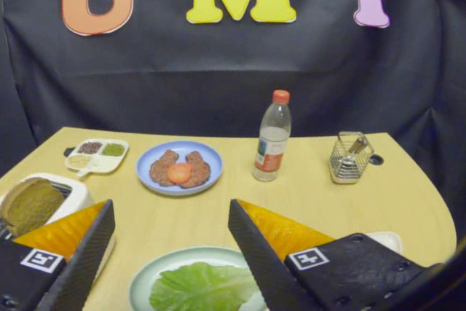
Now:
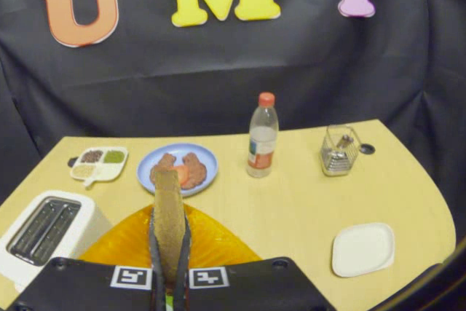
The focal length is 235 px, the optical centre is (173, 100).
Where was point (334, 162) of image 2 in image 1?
[344, 169]
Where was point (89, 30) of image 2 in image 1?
[102, 20]
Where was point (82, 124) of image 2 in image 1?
[84, 116]
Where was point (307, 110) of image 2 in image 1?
[317, 119]
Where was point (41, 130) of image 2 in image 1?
[41, 119]
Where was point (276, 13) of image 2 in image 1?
[292, 17]
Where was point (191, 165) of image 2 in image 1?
[194, 164]
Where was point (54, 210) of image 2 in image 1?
[41, 194]
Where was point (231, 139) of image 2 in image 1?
[237, 141]
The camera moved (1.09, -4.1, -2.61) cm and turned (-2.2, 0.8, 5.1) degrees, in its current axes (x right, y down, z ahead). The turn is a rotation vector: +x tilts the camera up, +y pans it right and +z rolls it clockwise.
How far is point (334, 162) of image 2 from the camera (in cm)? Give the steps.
In image 1: (344, 169)
Lens distortion: too large to triangulate
Depth ≈ 44.7 cm
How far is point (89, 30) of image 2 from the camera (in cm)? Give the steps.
In image 1: (102, 20)
Lens distortion: too large to triangulate
Depth ≈ 77.4 cm
